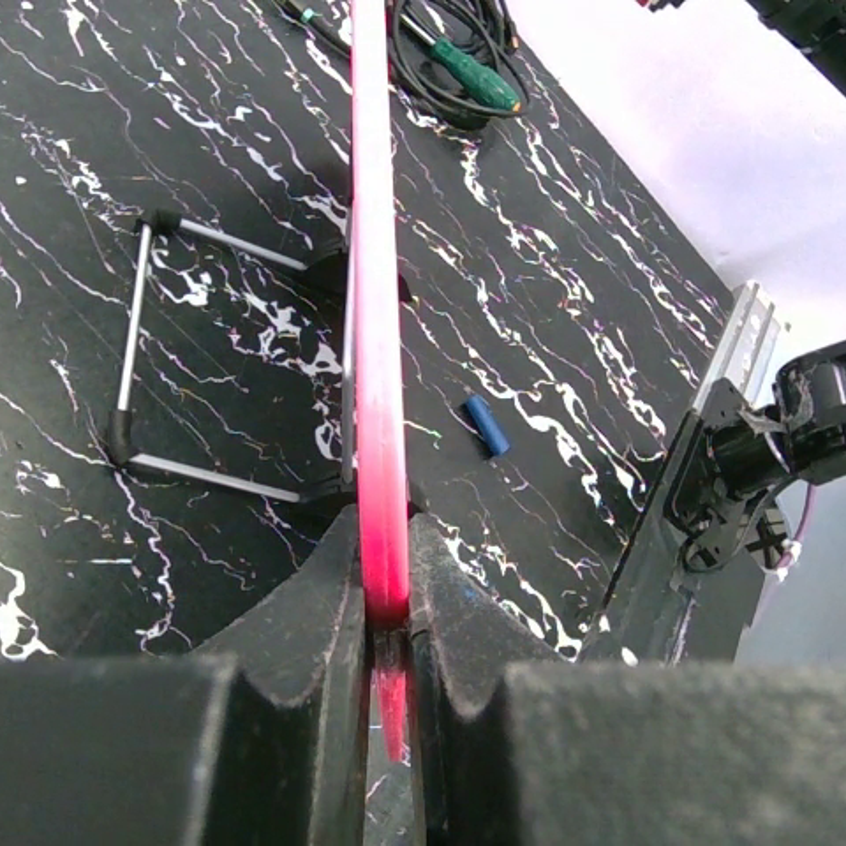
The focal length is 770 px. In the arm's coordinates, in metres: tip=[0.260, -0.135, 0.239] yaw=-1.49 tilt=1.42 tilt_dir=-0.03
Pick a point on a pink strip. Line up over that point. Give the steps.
Pink strip: pixel (374, 351)
Spot straight below the gripper: (82, 695)
Offset right in the image ≈ -0.033 m (as if seen from straight overhead; perspective puts the point's pixel right of the landing spot)
Offset up in the image ≈ 0.000 m
Image right, in the arm's axes = (cos(yaw), sin(yaw)) = (cos(-1.49), sin(-1.49)) = (0.081, -0.997)
Image up, in the arm's axes = (-sin(yaw), cos(yaw)) = (0.997, 0.081)
Move = offset right × image right + offset up × image up = -0.033 × (0.081, -0.997) + 0.000 × (0.997, 0.081) = (-0.003, 0.033) m
Target = tip + move = (0.260, -0.135) + (-0.003, 0.033) = (0.257, -0.102) m
Length of the move = √((-0.003)² + 0.033²) = 0.033 m
Lined up already (within 0.02 m)? 0.033 ≥ 0.02, so no
